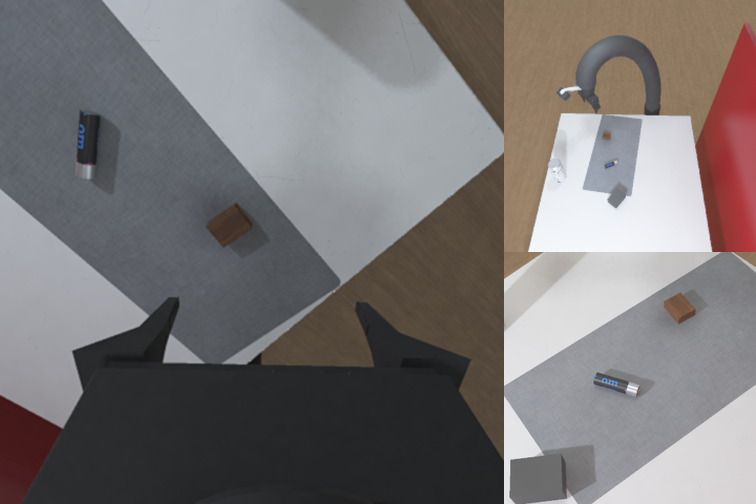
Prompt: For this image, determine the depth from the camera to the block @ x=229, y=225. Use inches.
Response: 14.8 inches

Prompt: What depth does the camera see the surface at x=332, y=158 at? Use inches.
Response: 14.0 inches

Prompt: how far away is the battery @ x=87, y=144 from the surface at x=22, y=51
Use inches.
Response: 3.8 inches

